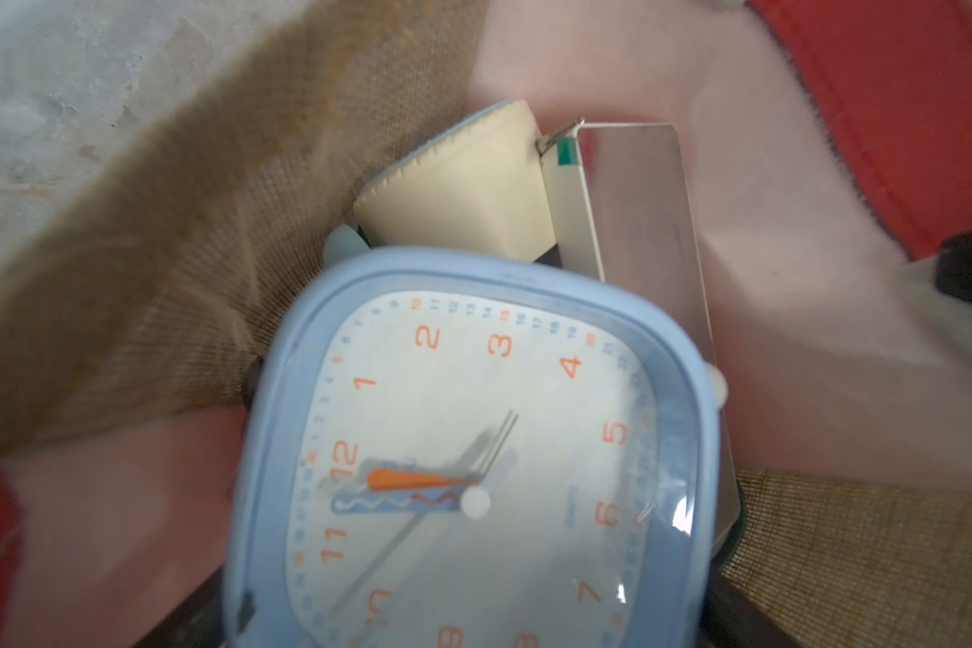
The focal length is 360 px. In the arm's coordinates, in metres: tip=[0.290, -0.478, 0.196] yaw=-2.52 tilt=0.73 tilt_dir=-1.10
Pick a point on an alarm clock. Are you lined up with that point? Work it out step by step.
Alarm clock: pixel (472, 476)
Where the gripper would land if lowered vertically: (478, 534)
Offset right in the picture ≈ -0.005 m
Offset up in the picture ≈ 0.016 m
Picture right, in the arm's axes = (cos(yaw), sin(yaw)) = (cos(-2.52), sin(-2.52)) = (-0.813, -0.582)
Picture up, in the arm's axes = (-sin(yaw), cos(yaw)) = (0.582, -0.813)
Move = offset right × picture right + offset up × picture up = -0.005 × (-0.813, -0.582) + 0.016 × (0.582, -0.813) = (0.013, -0.010) m
Target = tip + move = (0.290, -0.478) + (0.013, -0.010) = (0.303, -0.488) m
Distance to move = √(0.013² + (-0.010)²) = 0.016 m
Lined up (within 0.02 m)? 0.016 < 0.02, so yes
